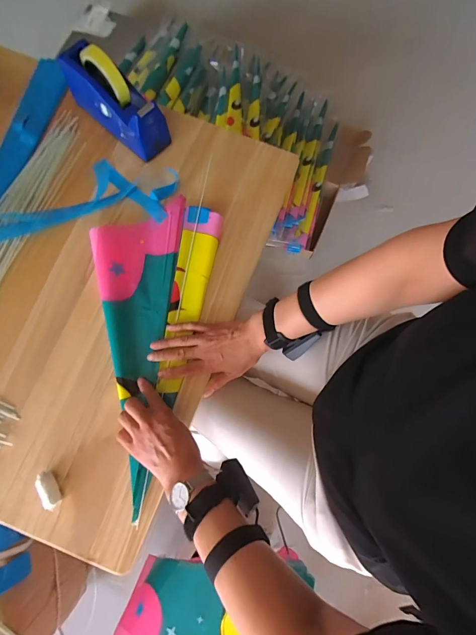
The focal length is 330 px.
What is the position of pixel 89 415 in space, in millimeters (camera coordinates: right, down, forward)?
(-239, 159, 531)

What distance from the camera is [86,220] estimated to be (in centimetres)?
59.1

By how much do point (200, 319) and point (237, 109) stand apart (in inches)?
32.95

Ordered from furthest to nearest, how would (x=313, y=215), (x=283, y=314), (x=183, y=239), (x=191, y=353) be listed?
(x=313, y=215), (x=183, y=239), (x=191, y=353), (x=283, y=314)

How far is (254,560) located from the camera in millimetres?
340

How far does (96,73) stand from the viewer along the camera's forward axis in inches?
22.41

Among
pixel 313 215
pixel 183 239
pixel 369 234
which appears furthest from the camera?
pixel 369 234

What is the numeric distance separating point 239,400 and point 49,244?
43.0 centimetres

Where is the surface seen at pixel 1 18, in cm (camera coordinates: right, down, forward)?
(-104.1, -131.7, 145.1)

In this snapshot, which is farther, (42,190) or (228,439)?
(42,190)

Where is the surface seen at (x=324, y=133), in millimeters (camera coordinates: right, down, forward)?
(314, -665, 1190)

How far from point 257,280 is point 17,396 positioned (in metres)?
0.786

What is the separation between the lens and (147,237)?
590mm

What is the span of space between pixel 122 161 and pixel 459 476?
27.80 inches

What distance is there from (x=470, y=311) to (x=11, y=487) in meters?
0.637

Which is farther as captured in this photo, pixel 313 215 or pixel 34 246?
pixel 313 215

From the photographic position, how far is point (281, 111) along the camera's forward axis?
113.8 cm

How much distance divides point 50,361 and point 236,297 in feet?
1.096

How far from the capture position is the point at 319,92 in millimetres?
1206

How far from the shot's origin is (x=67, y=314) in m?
0.572

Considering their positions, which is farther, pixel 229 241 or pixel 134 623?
pixel 134 623

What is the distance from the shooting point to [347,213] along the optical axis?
1.255 meters

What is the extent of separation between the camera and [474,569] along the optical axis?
186mm
